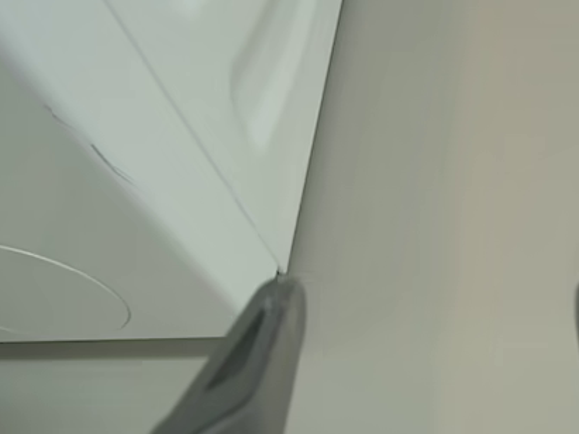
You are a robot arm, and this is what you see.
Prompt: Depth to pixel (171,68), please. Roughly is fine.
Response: 32 cm

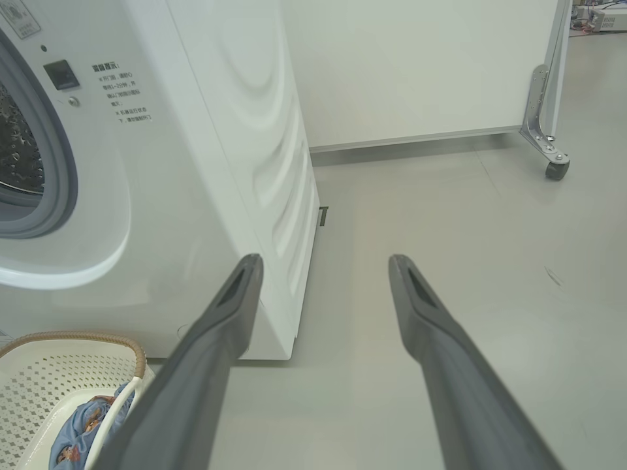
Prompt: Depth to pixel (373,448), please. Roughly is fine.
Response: 41 cm

